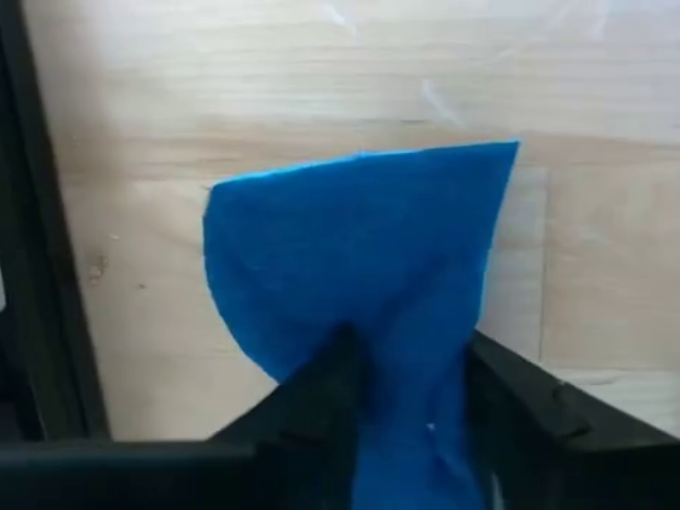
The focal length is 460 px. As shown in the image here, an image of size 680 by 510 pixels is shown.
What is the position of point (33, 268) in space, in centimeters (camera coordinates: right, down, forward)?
(-8.0, 0.4, 12.3)

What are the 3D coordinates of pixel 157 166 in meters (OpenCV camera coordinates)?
(-0.048, -0.023, 0.123)

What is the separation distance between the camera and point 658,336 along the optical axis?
0.108 meters

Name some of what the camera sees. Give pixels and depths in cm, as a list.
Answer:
- blue sponge (370, 255): 9.4 cm

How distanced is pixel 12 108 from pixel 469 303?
4.78 inches

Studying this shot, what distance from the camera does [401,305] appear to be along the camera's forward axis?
0.095 m

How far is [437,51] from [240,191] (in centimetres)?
5.4

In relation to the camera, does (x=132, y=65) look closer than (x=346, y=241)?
No

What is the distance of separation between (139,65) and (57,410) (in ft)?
0.310

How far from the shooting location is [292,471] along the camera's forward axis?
1.75 inches

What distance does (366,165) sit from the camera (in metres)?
0.093

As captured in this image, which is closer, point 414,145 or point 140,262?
point 414,145

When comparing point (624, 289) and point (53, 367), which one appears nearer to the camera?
point (624, 289)

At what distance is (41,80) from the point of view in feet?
0.403

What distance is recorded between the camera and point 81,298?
0.136m

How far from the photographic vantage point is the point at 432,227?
9.2cm

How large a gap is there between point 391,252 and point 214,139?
57 mm

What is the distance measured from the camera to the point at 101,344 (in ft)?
0.455
